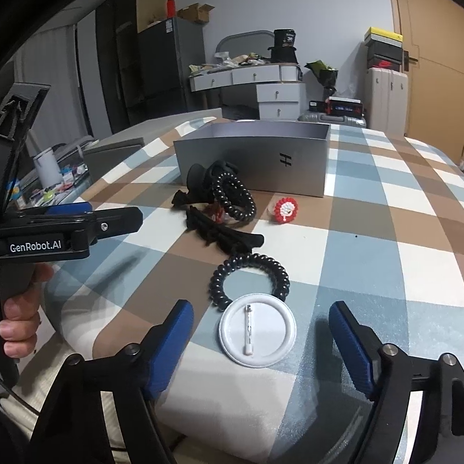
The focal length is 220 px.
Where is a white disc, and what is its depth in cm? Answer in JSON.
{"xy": [273, 327], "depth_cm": 11.5}
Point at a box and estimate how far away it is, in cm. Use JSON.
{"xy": [275, 156], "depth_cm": 21.7}
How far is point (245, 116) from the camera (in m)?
1.817
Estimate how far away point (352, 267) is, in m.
0.154
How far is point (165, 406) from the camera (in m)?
0.086
